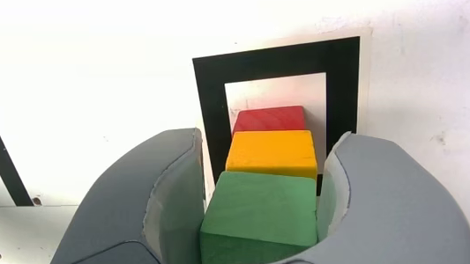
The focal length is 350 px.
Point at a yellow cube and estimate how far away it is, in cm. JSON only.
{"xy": [285, 153], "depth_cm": 16.3}
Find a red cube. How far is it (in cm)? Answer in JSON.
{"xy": [277, 118], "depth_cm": 21.0}
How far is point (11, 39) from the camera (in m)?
0.235
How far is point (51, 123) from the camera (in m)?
0.262
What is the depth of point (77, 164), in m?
0.276
